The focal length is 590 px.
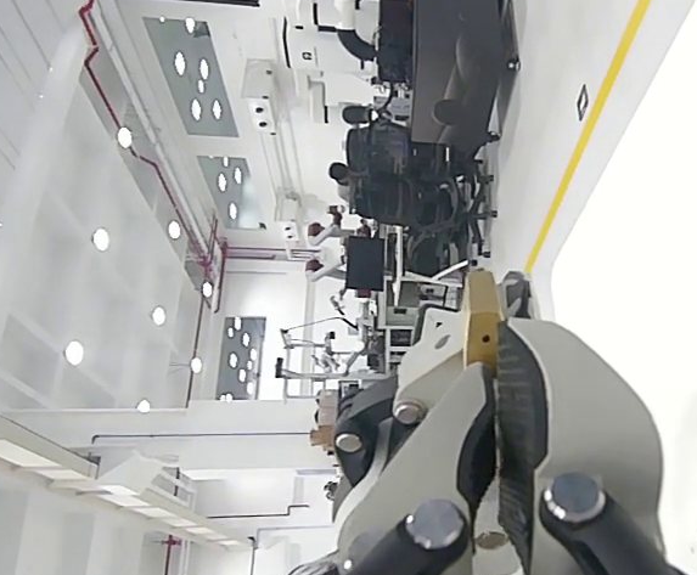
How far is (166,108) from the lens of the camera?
260.03 inches

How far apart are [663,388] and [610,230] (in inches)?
6.98

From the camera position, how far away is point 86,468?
14.699 feet

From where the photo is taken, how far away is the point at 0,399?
417.2cm

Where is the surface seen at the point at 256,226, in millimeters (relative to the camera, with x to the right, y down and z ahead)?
(-982, -694, 7033)

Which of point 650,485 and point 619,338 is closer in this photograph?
point 650,485

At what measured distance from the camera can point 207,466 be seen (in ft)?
15.555

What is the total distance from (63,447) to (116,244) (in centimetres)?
223.1

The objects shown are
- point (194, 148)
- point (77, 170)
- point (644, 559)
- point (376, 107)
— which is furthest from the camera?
point (194, 148)

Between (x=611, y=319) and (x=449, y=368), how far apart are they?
16.61 inches

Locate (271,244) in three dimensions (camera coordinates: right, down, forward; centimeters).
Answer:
(-80.9, -49.2, 700.2)

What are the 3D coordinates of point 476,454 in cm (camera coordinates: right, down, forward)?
(2.4, 3.0, 10.4)

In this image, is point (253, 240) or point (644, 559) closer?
point (644, 559)

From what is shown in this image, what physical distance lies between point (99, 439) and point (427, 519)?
200.52 inches

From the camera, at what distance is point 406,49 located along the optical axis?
13.031 ft

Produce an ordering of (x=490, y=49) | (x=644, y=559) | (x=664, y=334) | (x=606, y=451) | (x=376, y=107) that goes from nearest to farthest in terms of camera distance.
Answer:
(x=644, y=559)
(x=606, y=451)
(x=664, y=334)
(x=490, y=49)
(x=376, y=107)

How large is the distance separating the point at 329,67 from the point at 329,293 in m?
2.781

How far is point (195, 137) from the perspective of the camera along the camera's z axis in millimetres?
6806

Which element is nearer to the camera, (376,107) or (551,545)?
(551,545)

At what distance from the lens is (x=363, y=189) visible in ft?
15.041

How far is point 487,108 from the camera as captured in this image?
157.26 inches

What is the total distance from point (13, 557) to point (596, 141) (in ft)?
15.009

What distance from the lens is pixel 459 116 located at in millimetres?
4041
